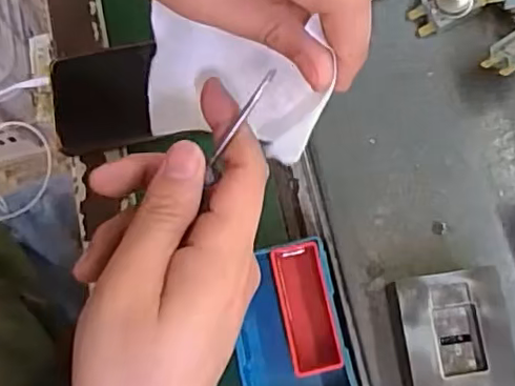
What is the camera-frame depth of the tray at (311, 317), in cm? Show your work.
Edges: (291, 244), (320, 373)
Real span across the view ≈ 8.7 cm
Span in the image = sqrt((320 - 291)^2 + (373 - 244)^2) = 132 px
Focal length ≈ 620 px
Depth = focal length * real span / span in the image = 620 * 8.7 / 132 = 40.9 cm
